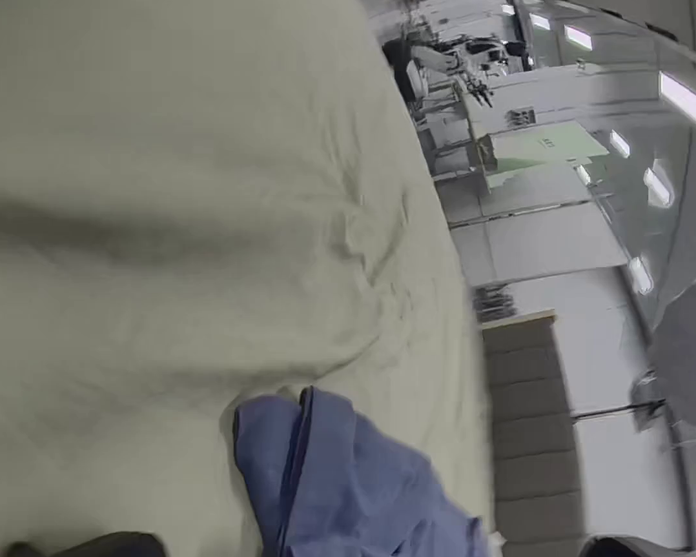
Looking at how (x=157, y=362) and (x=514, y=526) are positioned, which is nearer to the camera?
(x=157, y=362)

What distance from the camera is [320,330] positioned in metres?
0.219

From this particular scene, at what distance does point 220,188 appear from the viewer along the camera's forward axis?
165mm

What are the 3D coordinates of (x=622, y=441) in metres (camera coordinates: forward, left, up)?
(5.661, -5.749, -3.113)

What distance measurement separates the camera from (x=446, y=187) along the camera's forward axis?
14.871 feet

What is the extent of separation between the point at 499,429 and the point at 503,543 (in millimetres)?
445

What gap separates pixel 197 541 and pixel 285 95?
0.913ft

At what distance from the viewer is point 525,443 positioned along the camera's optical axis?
1160 mm

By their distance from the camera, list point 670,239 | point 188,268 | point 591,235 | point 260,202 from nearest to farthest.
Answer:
1. point 188,268
2. point 260,202
3. point 591,235
4. point 670,239

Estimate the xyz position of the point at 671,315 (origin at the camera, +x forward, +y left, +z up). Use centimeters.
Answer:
(136.8, -161.5, -8.9)

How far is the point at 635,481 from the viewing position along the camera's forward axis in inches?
195.07

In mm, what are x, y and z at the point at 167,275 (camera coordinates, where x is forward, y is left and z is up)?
(126, 66, 3)

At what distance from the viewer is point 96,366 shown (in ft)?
0.292

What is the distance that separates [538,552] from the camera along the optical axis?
871mm

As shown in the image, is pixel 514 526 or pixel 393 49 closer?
pixel 514 526

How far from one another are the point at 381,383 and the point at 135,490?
227 mm

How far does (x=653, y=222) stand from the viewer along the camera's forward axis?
706.2 cm

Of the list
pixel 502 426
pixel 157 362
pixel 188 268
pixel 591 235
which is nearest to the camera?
pixel 157 362

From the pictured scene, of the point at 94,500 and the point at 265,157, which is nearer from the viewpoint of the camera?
the point at 94,500

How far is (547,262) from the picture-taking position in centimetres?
299.0

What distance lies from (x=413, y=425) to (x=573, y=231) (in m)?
3.543

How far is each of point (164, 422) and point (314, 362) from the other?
105 millimetres

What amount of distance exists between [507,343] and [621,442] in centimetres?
710.2
